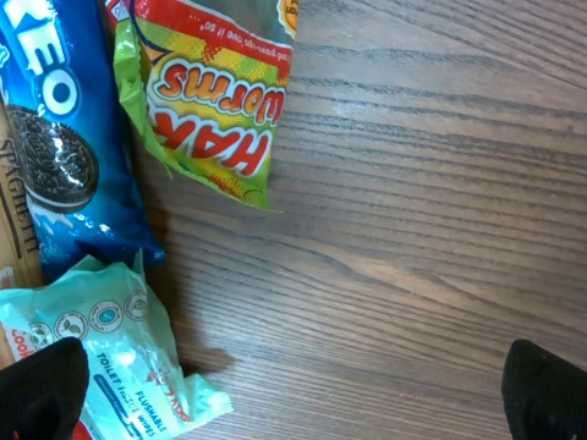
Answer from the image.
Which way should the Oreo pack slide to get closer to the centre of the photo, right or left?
right

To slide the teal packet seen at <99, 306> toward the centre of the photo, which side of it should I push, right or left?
left

